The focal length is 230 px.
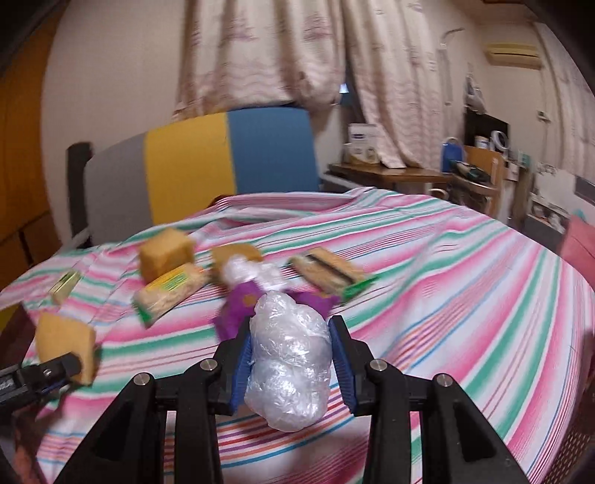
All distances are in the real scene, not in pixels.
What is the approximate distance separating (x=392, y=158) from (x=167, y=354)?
1270mm

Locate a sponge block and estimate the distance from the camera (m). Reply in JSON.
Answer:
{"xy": [165, 253], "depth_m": 0.248}

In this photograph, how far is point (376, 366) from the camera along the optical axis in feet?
0.247

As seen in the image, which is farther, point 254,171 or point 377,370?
point 254,171

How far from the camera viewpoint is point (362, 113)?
3.419ft

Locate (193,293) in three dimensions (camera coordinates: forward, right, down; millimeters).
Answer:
(249, -116, 39)

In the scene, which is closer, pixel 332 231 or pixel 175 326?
pixel 175 326

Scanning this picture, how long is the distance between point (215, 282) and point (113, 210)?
0.881 m

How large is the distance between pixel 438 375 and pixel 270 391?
0.225 feet

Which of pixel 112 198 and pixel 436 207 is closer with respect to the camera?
pixel 436 207

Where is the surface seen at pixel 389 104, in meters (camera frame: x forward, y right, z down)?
(0.953, 0.533, -0.850)

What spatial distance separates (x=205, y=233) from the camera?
37.5cm

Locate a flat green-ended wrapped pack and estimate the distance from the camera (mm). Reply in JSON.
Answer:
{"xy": [327, 274], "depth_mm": 246}

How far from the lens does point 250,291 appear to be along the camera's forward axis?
0.633 feet

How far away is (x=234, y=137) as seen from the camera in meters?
0.830

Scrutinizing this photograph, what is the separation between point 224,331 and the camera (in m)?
0.181

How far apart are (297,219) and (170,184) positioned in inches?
26.12

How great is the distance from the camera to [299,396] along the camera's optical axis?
85 mm

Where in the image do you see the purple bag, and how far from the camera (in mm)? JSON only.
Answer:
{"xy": [241, 305], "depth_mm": 179}

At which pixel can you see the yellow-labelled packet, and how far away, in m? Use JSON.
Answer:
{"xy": [169, 294], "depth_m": 0.221}

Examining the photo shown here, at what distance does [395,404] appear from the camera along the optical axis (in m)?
0.055
